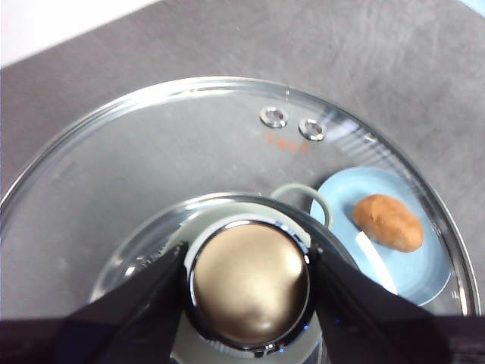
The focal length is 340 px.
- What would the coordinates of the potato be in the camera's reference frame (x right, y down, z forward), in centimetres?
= (17.2, 4.4, 44.1)
